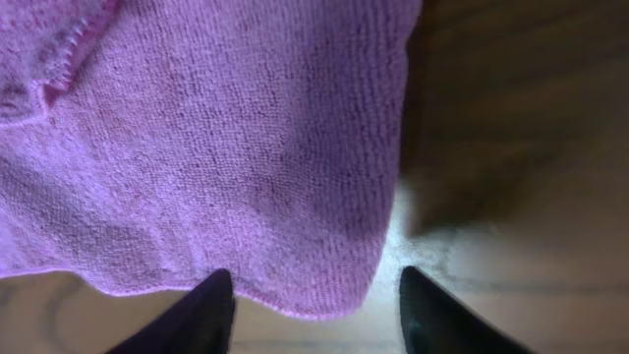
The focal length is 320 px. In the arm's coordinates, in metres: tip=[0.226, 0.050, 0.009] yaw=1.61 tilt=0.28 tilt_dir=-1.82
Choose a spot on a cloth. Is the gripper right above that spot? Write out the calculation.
Cloth: pixel (200, 161)
Going straight down, the gripper lands at: (324, 261)
Gap right in the picture ~ -0.046 m
Gap up in the picture ~ 0.032 m
Picture right, in the arm's axes = (cos(yaw), sin(yaw)) = (cos(1.61), sin(1.61)) = (-0.039, 0.999)
Picture up, in the arm's axes = (-sin(yaw), cos(yaw)) = (-0.999, -0.039)
Move = gap right * picture right + gap up * picture up = -0.046 * (-0.039, 0.999) + 0.032 * (-0.999, -0.039) = (-0.030, -0.047) m
Target = tip + move = (0.226, 0.050) + (-0.030, -0.047) = (0.196, 0.003) m
Length of the move = sqrt((-0.030)**2 + (-0.047)**2) = 0.056 m
Lined up (within 0.02 m)? 0.056 >= 0.02, so no
